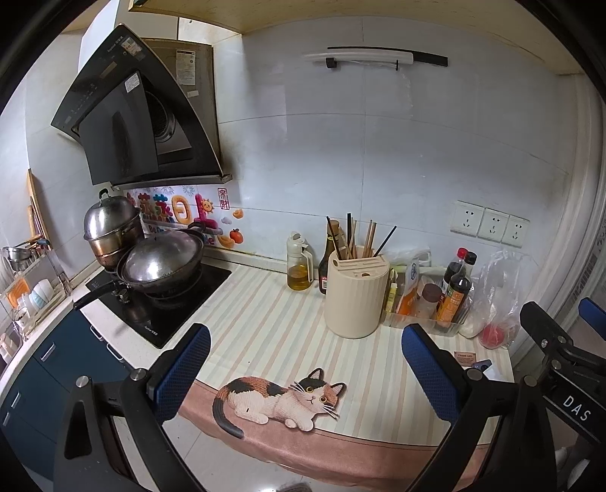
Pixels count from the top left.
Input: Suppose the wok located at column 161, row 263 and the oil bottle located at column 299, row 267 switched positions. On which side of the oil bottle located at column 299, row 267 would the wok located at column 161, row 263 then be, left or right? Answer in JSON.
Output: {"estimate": "right"}
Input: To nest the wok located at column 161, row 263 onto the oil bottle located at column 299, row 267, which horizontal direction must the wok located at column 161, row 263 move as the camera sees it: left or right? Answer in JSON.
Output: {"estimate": "right"}
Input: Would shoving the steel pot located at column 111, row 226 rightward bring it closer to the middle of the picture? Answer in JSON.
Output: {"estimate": "yes"}
